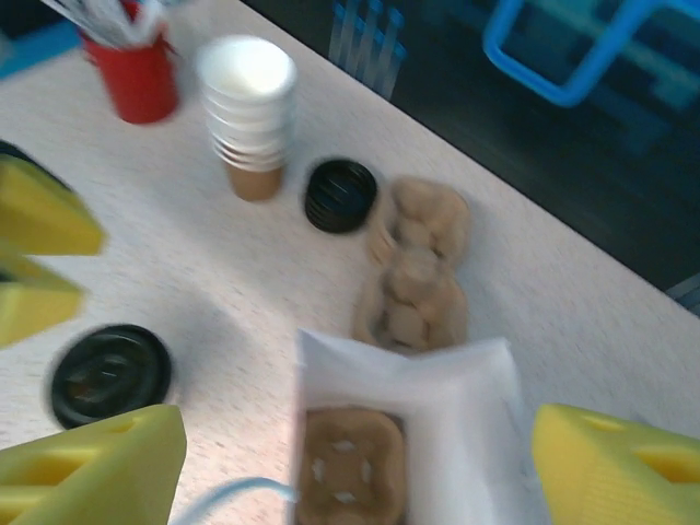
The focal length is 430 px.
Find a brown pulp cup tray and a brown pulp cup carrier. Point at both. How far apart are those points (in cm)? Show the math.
Brown pulp cup tray: pixel (411, 308), depth ≈ 45.5 cm
Brown pulp cup carrier: pixel (353, 462), depth ≈ 42.1 cm
Offset across the image ≈ 16.0 cm
Depth offset = 45.5 - 42.1 = 3.4 cm
Distance = sqrt(offset across the image^2 + depth offset^2) = sqrt(16.0^2 + 3.4^2) = 16.4 cm
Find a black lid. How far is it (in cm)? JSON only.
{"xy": [115, 372], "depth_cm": 31.9}
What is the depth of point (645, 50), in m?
0.427
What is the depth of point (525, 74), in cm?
51.7
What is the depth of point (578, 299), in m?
0.557
